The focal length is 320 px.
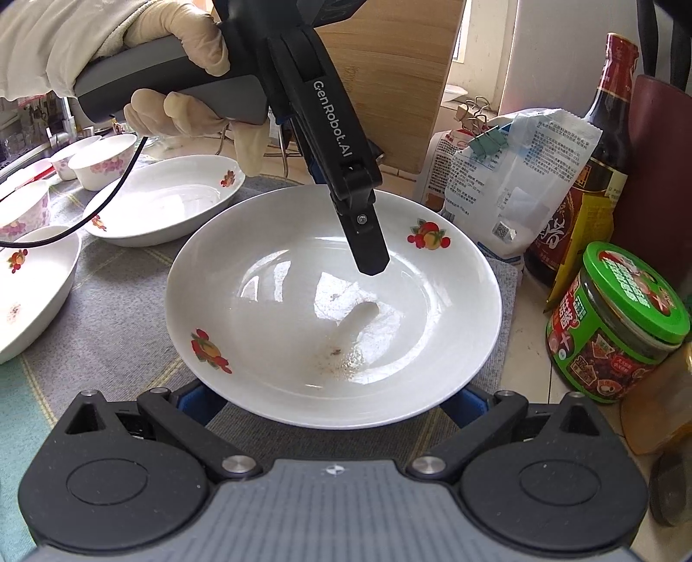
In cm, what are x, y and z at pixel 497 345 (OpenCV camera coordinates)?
(11.1, 3.3, 19.9)

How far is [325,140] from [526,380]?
19.0 cm

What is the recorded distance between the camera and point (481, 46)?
306 mm

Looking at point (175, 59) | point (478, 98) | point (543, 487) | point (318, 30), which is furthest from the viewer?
point (478, 98)

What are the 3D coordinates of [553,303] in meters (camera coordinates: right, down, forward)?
(0.182, 0.006, 0.224)

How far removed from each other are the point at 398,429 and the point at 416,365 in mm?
46

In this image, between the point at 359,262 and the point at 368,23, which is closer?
the point at 359,262

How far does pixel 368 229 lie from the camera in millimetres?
146

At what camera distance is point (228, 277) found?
0.564 feet

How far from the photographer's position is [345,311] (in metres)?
0.166

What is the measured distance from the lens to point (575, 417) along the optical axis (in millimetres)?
69

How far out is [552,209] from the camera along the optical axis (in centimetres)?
20.9

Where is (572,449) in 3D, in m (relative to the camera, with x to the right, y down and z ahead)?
(0.052, 0.033, 0.050)

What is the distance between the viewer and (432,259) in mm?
185

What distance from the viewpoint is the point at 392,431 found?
0.160 metres

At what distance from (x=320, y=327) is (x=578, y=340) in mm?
168

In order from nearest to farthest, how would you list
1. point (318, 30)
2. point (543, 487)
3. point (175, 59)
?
point (543, 487), point (175, 59), point (318, 30)

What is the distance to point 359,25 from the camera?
0.816 ft

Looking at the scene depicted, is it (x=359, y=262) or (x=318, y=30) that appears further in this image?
(x=318, y=30)

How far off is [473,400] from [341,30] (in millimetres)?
358

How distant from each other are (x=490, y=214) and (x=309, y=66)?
206 millimetres

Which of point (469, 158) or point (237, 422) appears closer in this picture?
point (237, 422)

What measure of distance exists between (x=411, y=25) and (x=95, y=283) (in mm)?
380
